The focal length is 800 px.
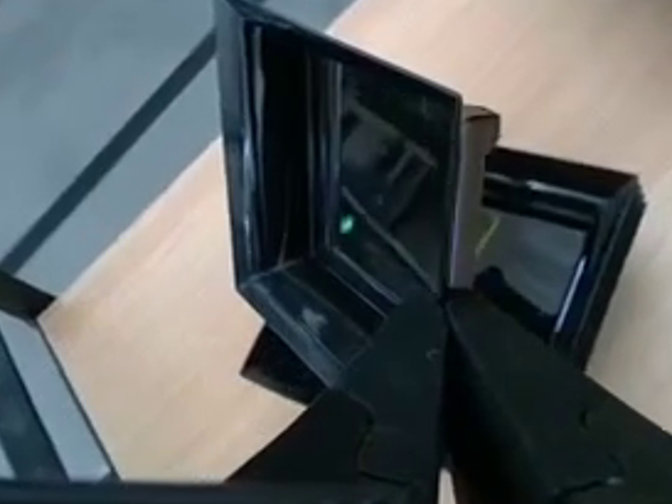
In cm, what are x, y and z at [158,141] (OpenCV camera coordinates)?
(-35.8, -22.6, 161.3)

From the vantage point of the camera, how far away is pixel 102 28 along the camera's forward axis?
188.1cm

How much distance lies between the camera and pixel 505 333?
0.092 metres

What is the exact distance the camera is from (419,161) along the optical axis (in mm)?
119

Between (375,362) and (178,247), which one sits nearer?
(375,362)

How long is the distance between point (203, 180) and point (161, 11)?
1714 millimetres

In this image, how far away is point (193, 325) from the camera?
0.673ft

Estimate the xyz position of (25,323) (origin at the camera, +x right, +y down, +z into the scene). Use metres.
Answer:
(-0.081, 0.018, 0.213)

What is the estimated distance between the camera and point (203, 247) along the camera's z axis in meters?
0.213

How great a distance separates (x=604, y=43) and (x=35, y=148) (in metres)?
1.771

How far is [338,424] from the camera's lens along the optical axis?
0.070 meters

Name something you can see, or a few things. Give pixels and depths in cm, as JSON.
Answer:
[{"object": "small square plate", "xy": [345, 190], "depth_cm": 13.2}]

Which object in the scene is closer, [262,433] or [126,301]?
[262,433]

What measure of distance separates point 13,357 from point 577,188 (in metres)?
0.129

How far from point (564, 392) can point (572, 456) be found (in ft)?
0.040

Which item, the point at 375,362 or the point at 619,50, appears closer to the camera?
the point at 375,362

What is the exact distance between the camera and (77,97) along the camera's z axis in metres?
1.804

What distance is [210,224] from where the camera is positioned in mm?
215
